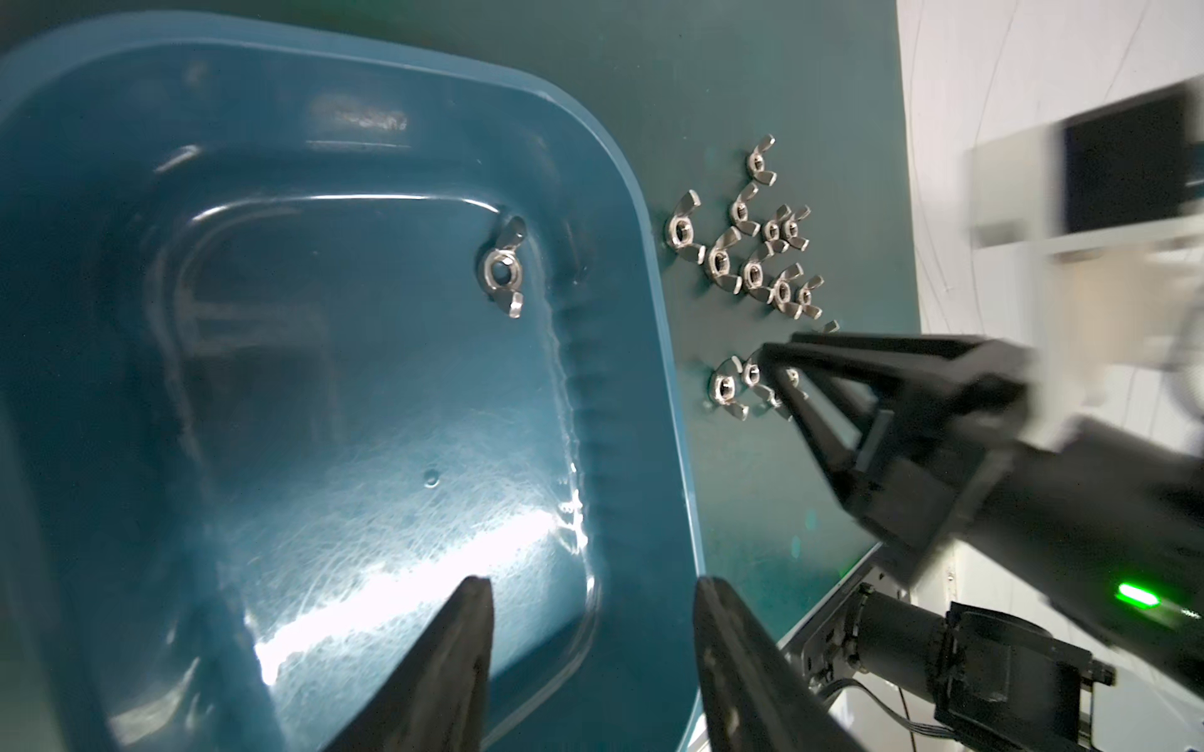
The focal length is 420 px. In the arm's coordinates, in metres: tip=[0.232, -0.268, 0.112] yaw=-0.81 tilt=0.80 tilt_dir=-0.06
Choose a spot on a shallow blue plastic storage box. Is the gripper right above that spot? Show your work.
Shallow blue plastic storage box: at (295, 437)
Going straight down, the gripper lands at: (452, 505)
Offset right in the image ≈ -0.054 m
Offset up in the image ≈ 0.031 m
Image right, in the arm's axes = (cos(yaw), sin(yaw)) = (cos(-0.81), sin(-0.81)) = (0.689, -0.724)
Image up, in the arm's axes = (-sin(yaw), cos(yaw)) = (0.724, 0.689)
Move = offset right × image right + offset up × image up = -0.054 × (0.689, -0.724) + 0.031 × (0.724, 0.689) = (-0.015, 0.060) m
Target = tip + move = (0.232, -0.268) + (-0.015, 0.060) = (0.217, -0.208) m
Length of the move = √((-0.015)² + 0.060²) = 0.062 m
Lined up (within 0.02 m)? 0.062 ≥ 0.02, so no
